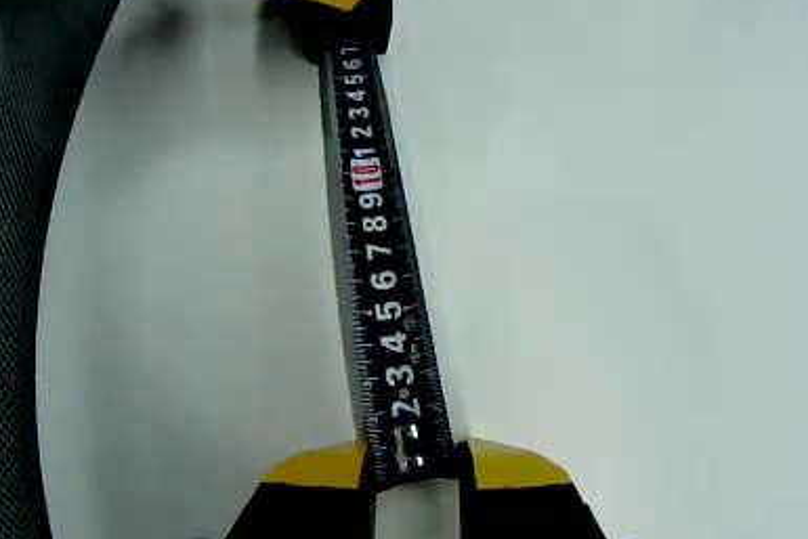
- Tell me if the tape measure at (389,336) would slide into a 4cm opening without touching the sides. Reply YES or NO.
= YES
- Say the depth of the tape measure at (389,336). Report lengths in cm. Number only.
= 12.7
